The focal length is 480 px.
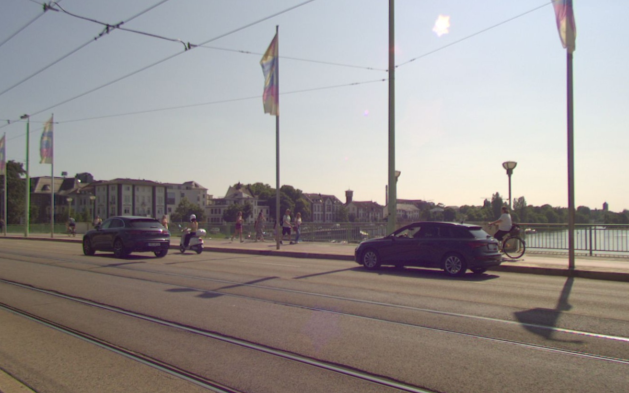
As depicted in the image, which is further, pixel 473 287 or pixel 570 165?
pixel 570 165

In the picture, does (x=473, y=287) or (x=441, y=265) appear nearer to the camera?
(x=473, y=287)

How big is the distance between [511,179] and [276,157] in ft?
32.5

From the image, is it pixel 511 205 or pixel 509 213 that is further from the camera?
pixel 511 205

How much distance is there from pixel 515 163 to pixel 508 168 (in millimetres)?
322

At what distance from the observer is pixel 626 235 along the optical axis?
643 inches

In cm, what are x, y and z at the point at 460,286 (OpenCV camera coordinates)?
(323, 193, 1049)

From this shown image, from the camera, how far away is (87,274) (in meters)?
12.1

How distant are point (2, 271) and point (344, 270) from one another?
9401 mm

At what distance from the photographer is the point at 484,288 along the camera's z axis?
1008cm

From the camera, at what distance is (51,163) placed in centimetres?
3925

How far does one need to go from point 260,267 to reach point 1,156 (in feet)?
144

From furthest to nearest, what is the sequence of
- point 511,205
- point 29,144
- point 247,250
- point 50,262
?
point 29,144 > point 247,250 > point 511,205 > point 50,262

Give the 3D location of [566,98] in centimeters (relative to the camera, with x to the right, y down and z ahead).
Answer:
(714, -270, 1354)

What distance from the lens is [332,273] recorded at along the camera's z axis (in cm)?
1324

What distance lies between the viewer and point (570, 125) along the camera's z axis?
1351 centimetres

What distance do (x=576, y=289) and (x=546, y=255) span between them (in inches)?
283

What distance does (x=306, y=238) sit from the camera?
26269 mm

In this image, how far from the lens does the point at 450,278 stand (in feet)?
39.3

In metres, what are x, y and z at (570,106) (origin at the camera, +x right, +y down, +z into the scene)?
(7.27, -2.47, 13.54)

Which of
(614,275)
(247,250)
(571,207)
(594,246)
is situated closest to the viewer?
(614,275)

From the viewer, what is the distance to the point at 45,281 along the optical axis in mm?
10548

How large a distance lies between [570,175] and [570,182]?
0.18 metres
